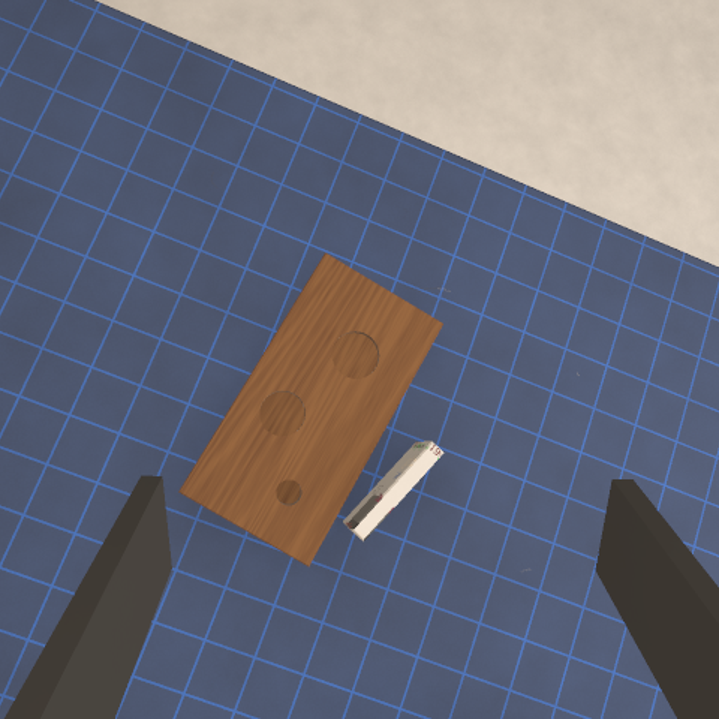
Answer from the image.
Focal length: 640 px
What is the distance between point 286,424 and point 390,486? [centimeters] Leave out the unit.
5.8
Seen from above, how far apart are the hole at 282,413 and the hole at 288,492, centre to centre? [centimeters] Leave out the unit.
3.6
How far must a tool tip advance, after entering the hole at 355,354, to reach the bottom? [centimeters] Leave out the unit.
0.4
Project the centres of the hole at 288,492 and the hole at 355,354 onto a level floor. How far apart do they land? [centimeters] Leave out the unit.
7.1
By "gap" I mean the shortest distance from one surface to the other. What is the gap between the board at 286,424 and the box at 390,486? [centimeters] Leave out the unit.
0.5
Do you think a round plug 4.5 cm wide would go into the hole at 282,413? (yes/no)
no
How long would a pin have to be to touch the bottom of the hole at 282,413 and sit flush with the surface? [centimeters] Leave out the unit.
0.5
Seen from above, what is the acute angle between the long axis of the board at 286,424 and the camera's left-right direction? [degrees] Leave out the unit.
60
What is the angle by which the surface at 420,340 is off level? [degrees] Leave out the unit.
0
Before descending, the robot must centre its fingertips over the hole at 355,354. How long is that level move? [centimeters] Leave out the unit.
6.3
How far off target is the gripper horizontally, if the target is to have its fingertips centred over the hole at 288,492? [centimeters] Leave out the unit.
1.5
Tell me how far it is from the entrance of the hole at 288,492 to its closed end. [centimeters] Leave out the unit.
0.9
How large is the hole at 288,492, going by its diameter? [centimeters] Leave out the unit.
1.2
